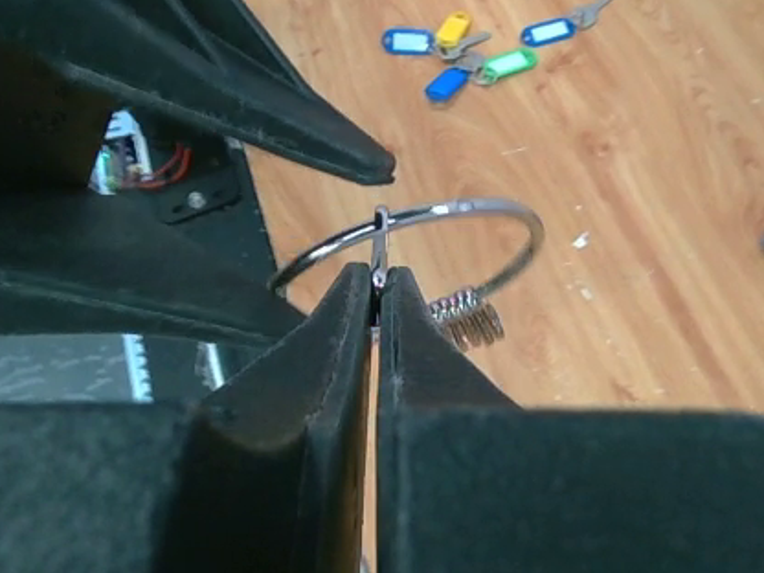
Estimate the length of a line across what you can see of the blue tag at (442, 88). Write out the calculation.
Real span ≈ 4.0 cm
Endpoints: (431, 101), (462, 69)
Span in the image = √((462 − 431)² + (101 − 69)²) = 45 px
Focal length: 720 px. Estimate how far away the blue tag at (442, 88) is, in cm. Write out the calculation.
Depth = focal length × real span ÷ span in the image = 720 × 4.0 ÷ 45 = 64.0 cm
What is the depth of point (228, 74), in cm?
14.1
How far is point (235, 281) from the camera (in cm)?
17.3
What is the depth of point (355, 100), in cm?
63.3
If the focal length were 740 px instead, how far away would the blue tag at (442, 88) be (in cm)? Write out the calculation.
Depth = focal length × real span ÷ span in the image = 740 × 4.0 ÷ 45 = 65.8 cm
